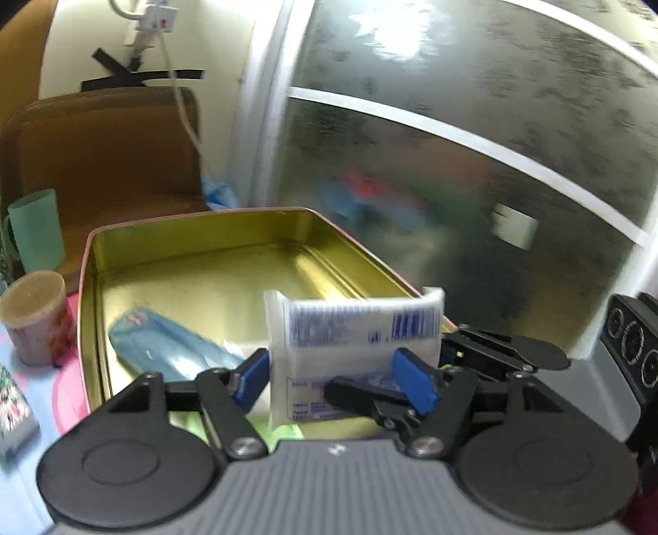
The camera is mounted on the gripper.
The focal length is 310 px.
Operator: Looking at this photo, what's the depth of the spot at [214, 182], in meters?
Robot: It's 0.598 m away.
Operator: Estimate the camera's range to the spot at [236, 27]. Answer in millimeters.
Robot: Somewhere near 419 mm.
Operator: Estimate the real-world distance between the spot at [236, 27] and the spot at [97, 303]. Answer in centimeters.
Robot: About 54.9 cm, straight-line.
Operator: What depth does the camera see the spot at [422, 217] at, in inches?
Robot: It's 19.5 in away.
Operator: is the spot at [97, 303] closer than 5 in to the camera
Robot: no
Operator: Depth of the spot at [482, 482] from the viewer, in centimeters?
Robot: Depth: 4.5 cm.
